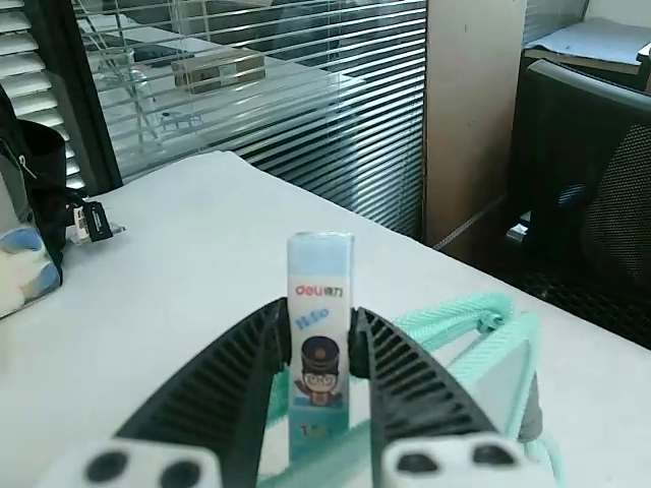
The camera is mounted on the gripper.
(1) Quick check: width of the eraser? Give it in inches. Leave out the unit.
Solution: 0.7
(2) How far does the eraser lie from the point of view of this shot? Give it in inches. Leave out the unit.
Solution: 5.2
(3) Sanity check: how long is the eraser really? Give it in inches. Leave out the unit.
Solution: 2.5
